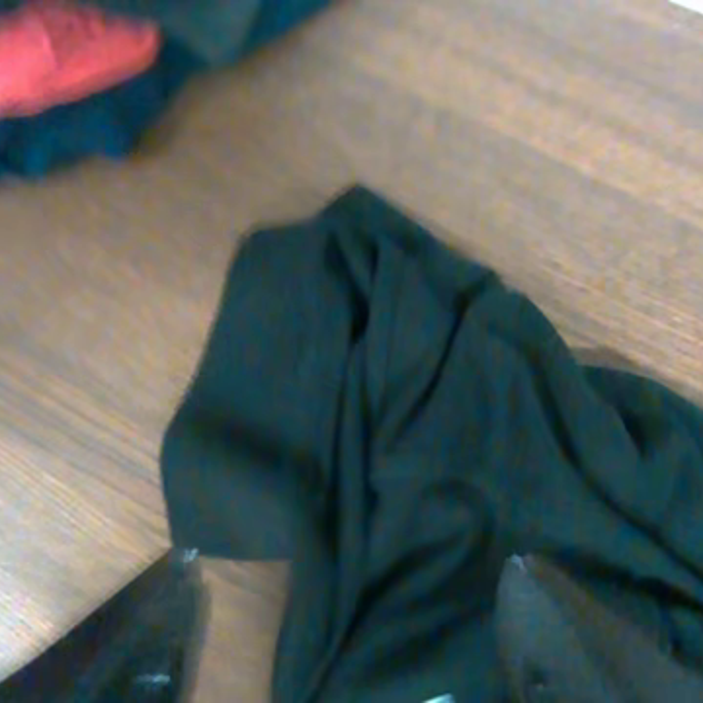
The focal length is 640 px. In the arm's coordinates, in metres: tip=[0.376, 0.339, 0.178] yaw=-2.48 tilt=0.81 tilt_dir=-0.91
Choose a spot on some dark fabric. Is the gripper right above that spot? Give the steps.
Dark fabric: at (401, 446)
Going straight down, the gripper lands at: (354, 594)
Offset right in the picture ≈ 0.021 m
Offset up in the picture ≈ 0.062 m
Picture right, in the arm's axes = (cos(yaw), sin(yaw)) = (cos(-2.48), sin(-2.48)) = (-0.789, -0.614)
Picture up, in the arm's axes = (-sin(yaw), cos(yaw)) = (0.614, -0.789)
Move = offset right · picture right + offset up · picture up = 0.021 · (-0.789, -0.614) + 0.062 · (0.614, -0.789) = (0.021, -0.062) m
New position = tip + move = (0.376, 0.339) + (0.021, -0.062) = (0.397, 0.277) m
Distance to move = √(0.021² + (-0.062)²) = 0.065 m
Lined up (within 0.02 m)? 0.065 ≥ 0.02, so no
